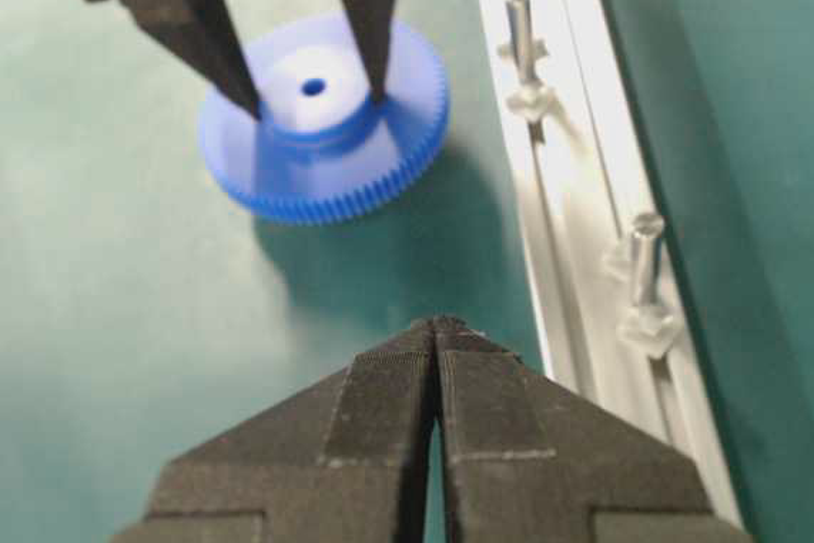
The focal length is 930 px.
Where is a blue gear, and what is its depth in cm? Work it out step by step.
Location: (328, 156)
Edges: (200, 140), (447, 99)
Span in the image = √((447 − 200)² + (140 − 99)²) = 250 px
Actual span ≈ 11.3 cm
Distance = focal length × actual span / span in the image = 930 × 11.3 / 250 = 42.0 cm
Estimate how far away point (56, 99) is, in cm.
53.4
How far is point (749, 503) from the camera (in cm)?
36.1
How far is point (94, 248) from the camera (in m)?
0.477
